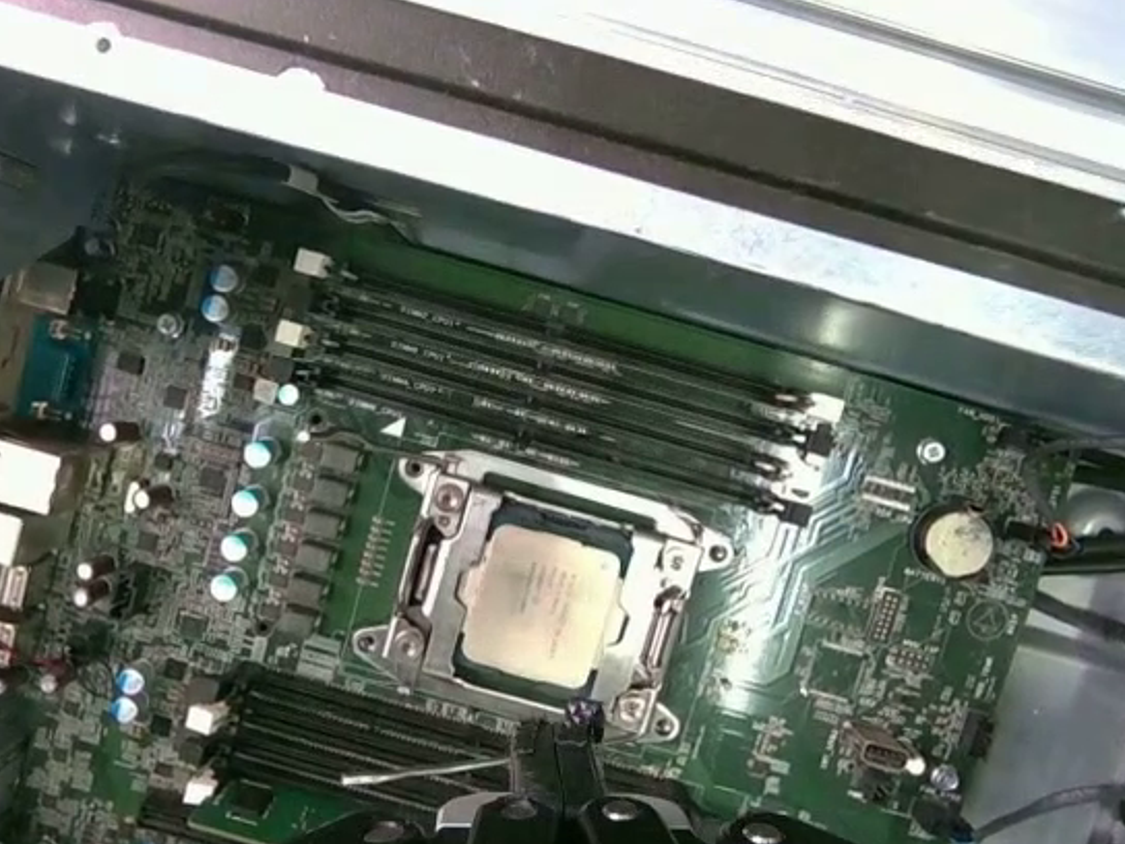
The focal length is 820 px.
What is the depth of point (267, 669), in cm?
25.2
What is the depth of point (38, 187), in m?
0.175
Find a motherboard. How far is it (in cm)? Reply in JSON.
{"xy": [410, 497], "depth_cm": 24.7}
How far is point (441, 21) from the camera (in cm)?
9.0
